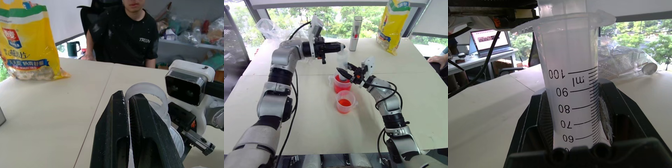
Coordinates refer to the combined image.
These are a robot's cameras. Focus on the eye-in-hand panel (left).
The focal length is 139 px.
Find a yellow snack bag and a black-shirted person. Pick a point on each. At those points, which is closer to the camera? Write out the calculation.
Yellow snack bag: at (26, 42), depth ≈ 41.8 cm
Black-shirted person: at (122, 33), depth ≈ 92.6 cm
Compare the depths: 41.8 < 92.6
Closer: yellow snack bag
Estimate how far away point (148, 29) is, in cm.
93.2
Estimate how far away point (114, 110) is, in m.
0.071
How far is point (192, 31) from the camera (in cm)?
140.4
